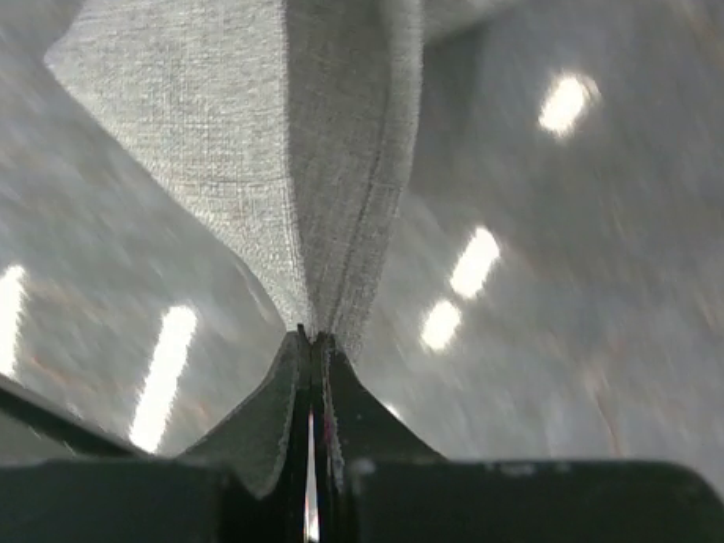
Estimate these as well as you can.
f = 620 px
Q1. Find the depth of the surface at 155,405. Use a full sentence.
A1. From where the picture was taken, the surface at 155,405 is about 27.0 centimetres away.

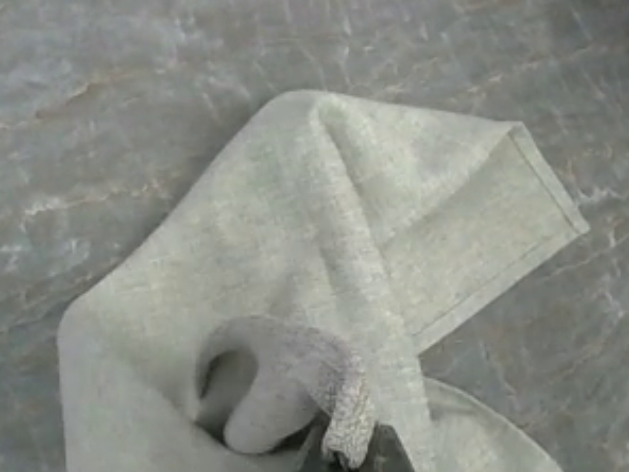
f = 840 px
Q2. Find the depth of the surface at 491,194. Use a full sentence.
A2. From where the picture was taken, the surface at 491,194 is about 48.7 centimetres away.

